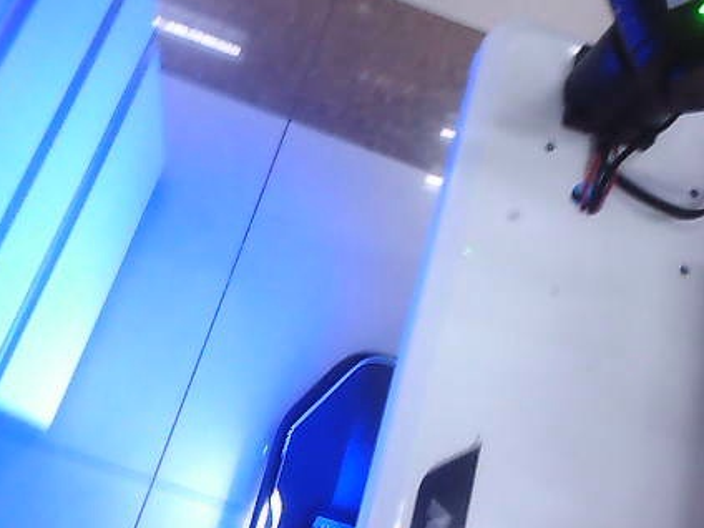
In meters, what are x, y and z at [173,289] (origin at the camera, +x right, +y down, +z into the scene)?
(-0.271, 0.039, 1.132)

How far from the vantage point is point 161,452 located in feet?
3.487

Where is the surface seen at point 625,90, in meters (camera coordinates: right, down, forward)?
(0.145, -0.092, 0.408)

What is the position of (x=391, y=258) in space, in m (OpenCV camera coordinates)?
(0.063, -0.009, 1.216)

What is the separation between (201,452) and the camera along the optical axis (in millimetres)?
1074

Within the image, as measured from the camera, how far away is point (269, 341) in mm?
1139

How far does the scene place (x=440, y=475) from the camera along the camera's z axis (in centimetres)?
38.2

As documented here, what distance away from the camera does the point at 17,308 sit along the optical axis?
68.7 centimetres

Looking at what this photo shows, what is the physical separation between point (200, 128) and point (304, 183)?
19.2 cm

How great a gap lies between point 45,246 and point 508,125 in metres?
0.462

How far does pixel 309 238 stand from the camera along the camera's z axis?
3.933 ft

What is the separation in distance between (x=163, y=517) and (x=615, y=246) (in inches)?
31.85

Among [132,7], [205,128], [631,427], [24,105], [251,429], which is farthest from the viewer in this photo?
[205,128]

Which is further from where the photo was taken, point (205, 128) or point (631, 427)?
point (205, 128)

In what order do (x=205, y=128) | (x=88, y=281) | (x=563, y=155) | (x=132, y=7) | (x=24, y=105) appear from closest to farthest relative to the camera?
(x=563, y=155), (x=24, y=105), (x=132, y=7), (x=88, y=281), (x=205, y=128)

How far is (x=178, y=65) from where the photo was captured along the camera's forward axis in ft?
4.057

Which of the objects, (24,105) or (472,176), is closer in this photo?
(472,176)

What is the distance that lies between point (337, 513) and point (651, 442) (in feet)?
2.171

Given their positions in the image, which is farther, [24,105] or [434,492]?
[24,105]

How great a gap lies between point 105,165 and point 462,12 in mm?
826

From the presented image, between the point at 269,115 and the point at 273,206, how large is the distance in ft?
0.531

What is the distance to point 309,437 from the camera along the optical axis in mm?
1030

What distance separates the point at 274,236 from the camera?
3.899ft
